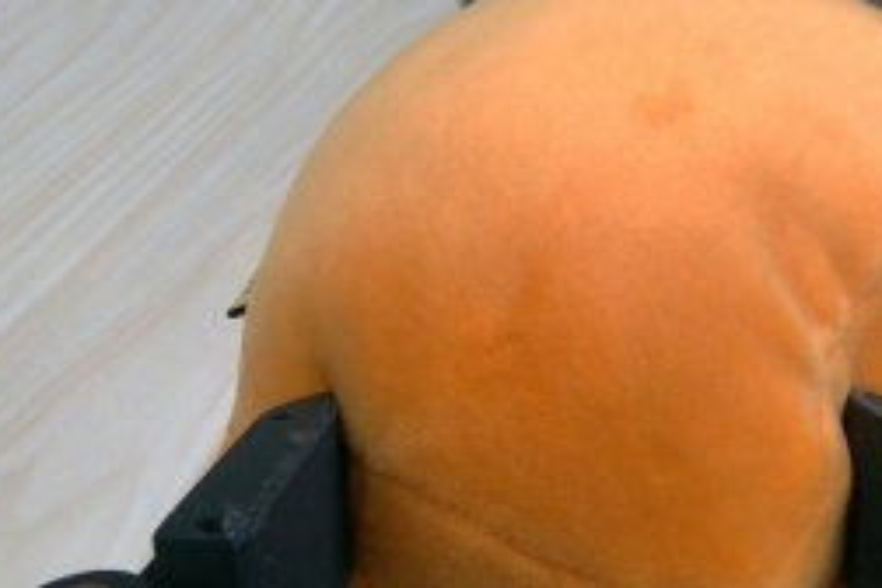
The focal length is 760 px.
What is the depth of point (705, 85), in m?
0.082
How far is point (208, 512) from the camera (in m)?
0.066
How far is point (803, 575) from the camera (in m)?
0.082
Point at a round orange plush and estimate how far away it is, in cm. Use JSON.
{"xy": [652, 222], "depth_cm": 7.8}
